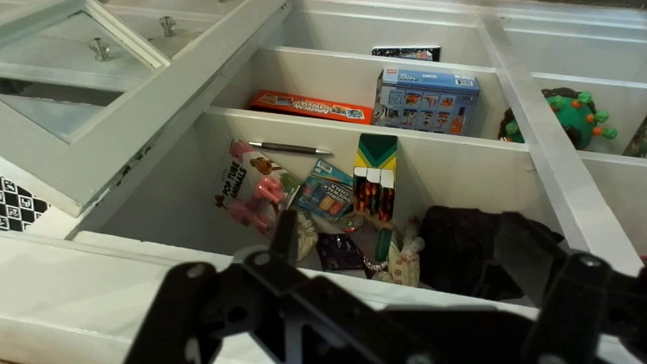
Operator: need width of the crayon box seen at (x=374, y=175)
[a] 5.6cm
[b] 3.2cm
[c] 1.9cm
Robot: a
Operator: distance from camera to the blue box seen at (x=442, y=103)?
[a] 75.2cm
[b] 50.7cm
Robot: a
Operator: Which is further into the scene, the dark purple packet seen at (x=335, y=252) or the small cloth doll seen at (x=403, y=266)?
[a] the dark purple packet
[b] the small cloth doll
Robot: a
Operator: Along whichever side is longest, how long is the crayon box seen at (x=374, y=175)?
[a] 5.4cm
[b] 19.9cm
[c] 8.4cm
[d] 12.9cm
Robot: d
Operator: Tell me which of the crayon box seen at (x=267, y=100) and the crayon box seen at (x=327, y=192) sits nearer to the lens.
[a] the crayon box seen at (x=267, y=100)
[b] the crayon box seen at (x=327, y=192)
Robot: b
